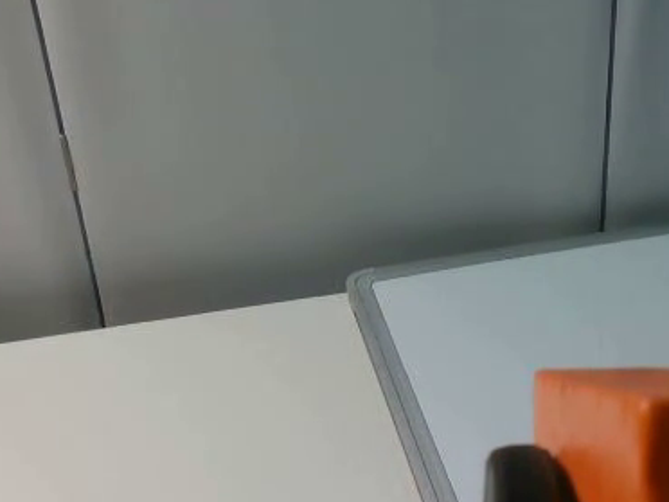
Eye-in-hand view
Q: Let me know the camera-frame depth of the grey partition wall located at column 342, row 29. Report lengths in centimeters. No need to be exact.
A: 77
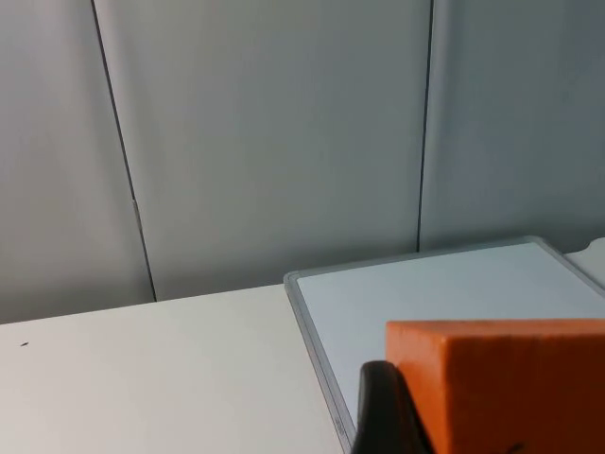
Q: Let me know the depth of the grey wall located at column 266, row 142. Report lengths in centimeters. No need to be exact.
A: 77
